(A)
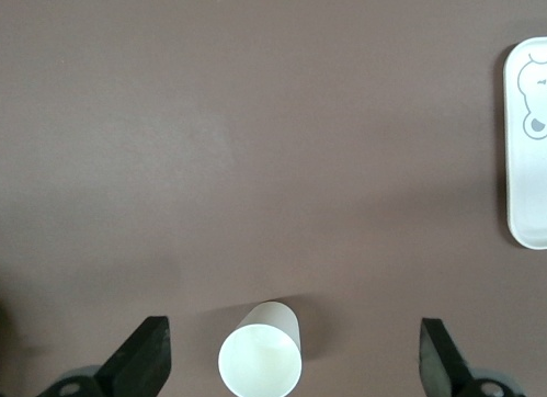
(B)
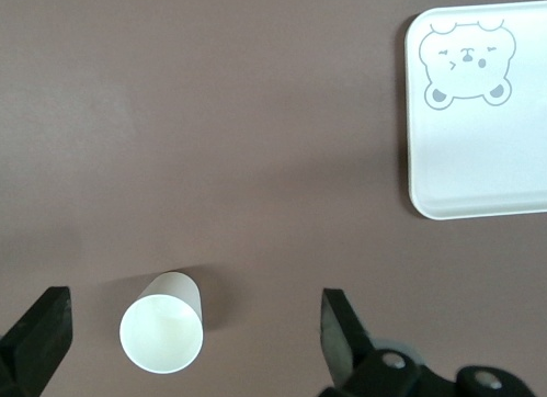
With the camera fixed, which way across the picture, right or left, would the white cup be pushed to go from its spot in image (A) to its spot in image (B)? left
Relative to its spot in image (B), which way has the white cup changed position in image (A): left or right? right
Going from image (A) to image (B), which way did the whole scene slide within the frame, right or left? left
